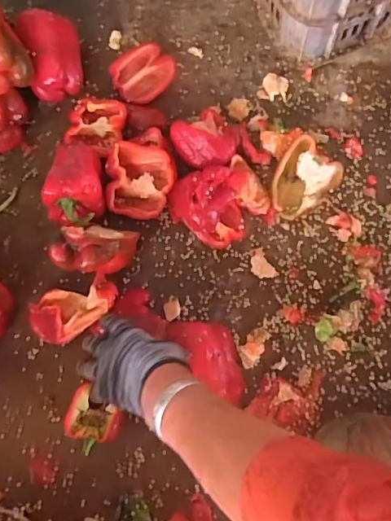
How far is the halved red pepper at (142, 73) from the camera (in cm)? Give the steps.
Opposite edges: (119, 95), (171, 56)
Real span ≈ 9.3 cm
Span in pixels = √((171 − 119)² + (95 − 56)²) = 65 px
Focal length ≈ 460 px
Distance = focal length × real span ÷ span in pixels = 460 × 9.3 ÷ 65 = 65.8 cm
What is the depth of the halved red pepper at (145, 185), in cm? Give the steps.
Opposite edges: (141, 145), (141, 220)
Real span ≈ 10.2 cm
Span in pixels = 220 − 145 = 75 px
Distance = focal length × real span ÷ span in pixels = 460 × 10.2 ÷ 75 = 62.6 cm
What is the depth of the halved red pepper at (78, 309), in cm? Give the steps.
Opposite edges: (37, 336), (111, 282)
Real span ≈ 12.1 cm
Span in pixels = √((111 − 37)² + (336 − 282)²) = 92 px
Distance = focal length × real span ÷ span in pixels = 460 × 12.1 ÷ 92 = 60.5 cm
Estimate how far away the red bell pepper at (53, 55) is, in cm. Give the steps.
Opposite edges: (33, 8), (59, 102)
Real span ≈ 13.7 cm
Span in pixels = √((59 − 33)² + (102 − 8)²) = 98 px
Distance = focal length × real span ÷ span in pixels = 460 × 13.7 ÷ 98 = 64.3 cm
